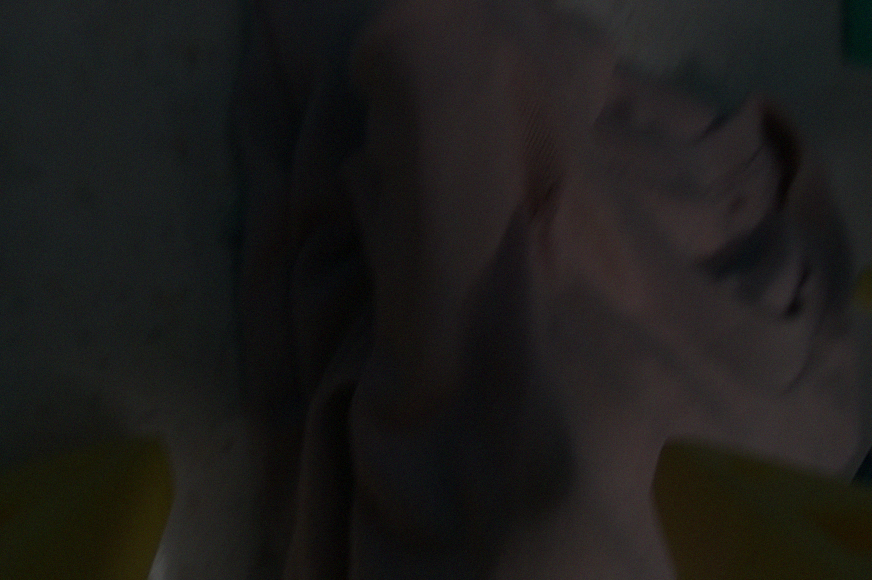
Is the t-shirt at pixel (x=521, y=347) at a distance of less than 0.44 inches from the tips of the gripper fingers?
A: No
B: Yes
A: No

